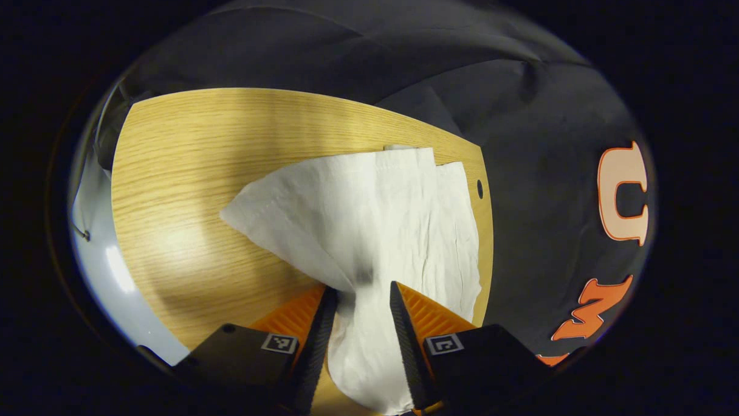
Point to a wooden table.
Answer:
(186, 169)

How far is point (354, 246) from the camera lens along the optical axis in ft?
0.527

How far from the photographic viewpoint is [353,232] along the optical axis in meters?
0.161

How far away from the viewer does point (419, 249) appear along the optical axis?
0.220 metres

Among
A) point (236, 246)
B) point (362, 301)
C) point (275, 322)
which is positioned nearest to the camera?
point (275, 322)

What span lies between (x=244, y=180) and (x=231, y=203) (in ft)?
0.070

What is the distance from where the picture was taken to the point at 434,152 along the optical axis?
0.927 feet

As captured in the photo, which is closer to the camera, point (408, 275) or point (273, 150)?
point (273, 150)

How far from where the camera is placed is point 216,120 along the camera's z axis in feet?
0.314

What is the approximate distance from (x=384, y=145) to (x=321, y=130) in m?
0.078

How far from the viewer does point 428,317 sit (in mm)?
87

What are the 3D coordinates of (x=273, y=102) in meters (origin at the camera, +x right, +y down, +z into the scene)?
(-0.080, -0.102, 0.127)

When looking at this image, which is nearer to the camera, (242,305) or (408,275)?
(242,305)

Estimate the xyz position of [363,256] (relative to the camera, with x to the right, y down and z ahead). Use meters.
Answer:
(-0.005, 0.049, 0.165)

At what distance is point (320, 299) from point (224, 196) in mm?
101

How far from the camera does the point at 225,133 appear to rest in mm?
102

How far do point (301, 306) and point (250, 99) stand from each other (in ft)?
0.583

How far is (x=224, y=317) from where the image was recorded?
0.291 ft
